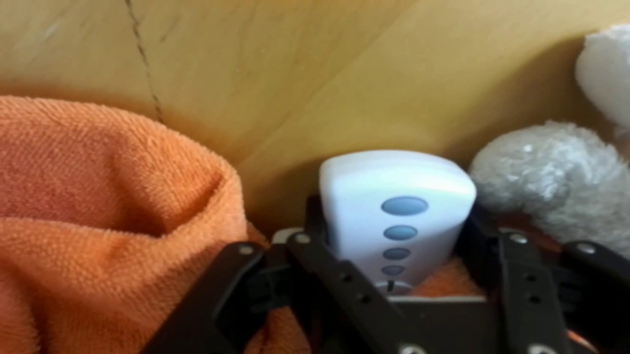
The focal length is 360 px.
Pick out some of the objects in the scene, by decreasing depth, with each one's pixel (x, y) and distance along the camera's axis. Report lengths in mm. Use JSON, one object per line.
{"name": "orange towel", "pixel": [109, 217], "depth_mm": 148}
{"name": "gray plush toy", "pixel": [574, 185], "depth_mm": 124}

